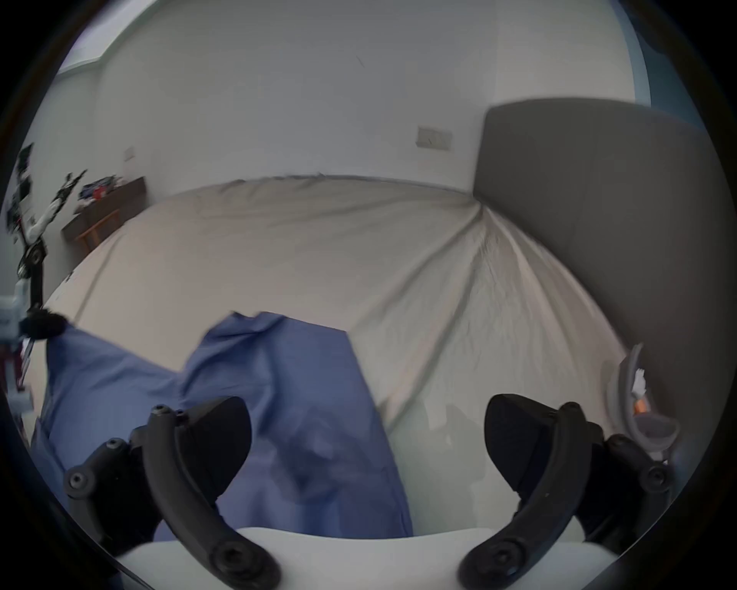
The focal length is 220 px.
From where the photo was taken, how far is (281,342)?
0.230m

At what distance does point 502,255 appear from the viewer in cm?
43.4

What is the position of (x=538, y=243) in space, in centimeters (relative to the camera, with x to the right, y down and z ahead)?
(50.6, -15.5, 50.9)

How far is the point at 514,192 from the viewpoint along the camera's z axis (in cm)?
60.9

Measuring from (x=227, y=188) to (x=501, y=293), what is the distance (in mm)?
1236

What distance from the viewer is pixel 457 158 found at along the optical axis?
89.9cm

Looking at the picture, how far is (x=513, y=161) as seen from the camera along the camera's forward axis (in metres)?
0.587

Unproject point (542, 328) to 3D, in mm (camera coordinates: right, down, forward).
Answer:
(267, 51, 263)

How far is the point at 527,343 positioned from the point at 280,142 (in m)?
1.258

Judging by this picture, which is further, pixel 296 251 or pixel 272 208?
pixel 272 208

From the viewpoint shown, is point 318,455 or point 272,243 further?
point 272,243

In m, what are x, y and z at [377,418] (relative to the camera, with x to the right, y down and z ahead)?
(0.008, 0.109, 0.174)

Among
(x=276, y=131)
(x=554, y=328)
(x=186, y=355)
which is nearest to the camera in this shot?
(x=186, y=355)

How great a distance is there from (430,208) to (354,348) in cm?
57.3

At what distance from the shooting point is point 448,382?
20.5cm

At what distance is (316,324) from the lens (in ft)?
0.845

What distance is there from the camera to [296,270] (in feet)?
1.138

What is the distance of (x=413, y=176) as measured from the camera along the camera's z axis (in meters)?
0.989

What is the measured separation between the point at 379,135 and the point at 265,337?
1050mm

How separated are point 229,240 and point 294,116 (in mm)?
837

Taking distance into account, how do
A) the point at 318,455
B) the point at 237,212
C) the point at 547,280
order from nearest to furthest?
the point at 318,455, the point at 547,280, the point at 237,212

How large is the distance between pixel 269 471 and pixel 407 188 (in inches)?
38.72

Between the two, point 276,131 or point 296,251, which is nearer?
point 296,251
